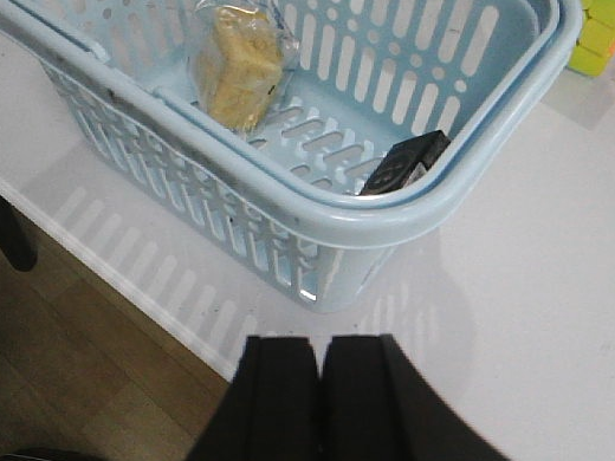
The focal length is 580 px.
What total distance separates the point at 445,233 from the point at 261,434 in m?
0.389

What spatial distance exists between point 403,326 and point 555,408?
11.1 centimetres

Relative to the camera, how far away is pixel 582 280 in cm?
44.2

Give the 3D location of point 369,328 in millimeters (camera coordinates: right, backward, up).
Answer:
(44, -412, -69)

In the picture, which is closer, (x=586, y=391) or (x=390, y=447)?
(x=390, y=447)

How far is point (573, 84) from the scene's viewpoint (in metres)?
0.549

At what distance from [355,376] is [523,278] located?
0.373 meters

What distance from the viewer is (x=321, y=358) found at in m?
0.405

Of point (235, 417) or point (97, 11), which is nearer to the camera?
point (235, 417)

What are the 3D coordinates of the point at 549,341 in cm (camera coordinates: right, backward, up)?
(17.1, -41.5, -7.8)

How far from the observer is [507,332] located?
0.416 m

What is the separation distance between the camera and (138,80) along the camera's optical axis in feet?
1.600

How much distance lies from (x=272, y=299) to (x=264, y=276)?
1.9 centimetres

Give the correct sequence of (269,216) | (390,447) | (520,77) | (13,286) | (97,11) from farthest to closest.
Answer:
1. (13,286)
2. (97,11)
3. (520,77)
4. (269,216)
5. (390,447)

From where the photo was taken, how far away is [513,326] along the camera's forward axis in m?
0.419

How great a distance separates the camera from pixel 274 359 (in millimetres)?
106

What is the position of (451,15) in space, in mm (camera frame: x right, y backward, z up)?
(94, -379, 140)

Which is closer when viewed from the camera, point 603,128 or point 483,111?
point 483,111

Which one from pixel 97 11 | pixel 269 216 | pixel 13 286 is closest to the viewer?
pixel 269 216

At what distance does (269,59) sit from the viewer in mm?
435

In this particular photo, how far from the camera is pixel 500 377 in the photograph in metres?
0.399

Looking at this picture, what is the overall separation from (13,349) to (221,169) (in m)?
1.151

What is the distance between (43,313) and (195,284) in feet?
3.215
